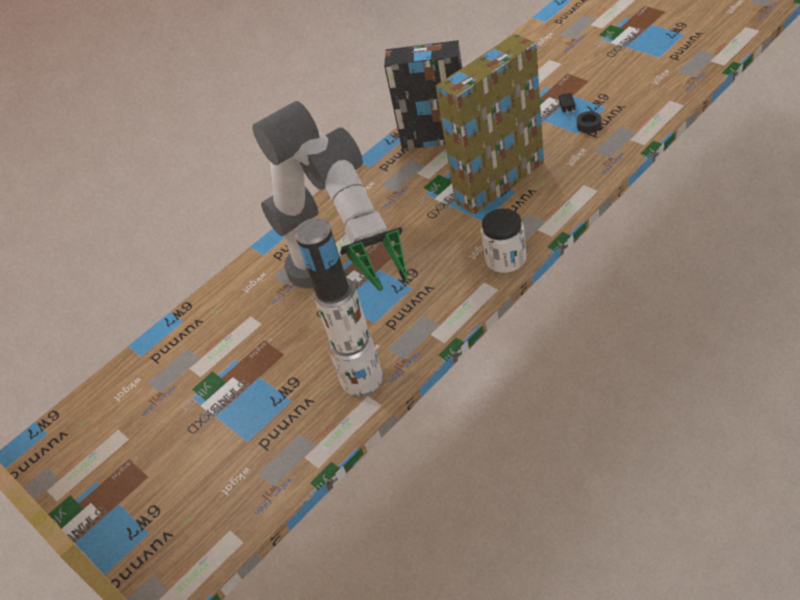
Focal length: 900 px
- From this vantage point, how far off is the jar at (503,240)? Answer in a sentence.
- The jar at (503,240) lies at roughly 5.3ft from the camera.
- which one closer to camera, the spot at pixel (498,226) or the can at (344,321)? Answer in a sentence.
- Between the spot at pixel (498,226) and the can at (344,321), the one closer to the camera is the can at (344,321).
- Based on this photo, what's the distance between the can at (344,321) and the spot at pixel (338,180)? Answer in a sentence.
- A string stretched from the can at (344,321) to the spot at pixel (338,180) would measure 0.7ft.
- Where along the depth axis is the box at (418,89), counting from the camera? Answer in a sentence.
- Relative to the camera, the box at (418,89) sits at a depth of 6.1ft.
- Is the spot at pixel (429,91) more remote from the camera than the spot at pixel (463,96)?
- Yes.
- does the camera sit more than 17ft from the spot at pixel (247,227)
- No.
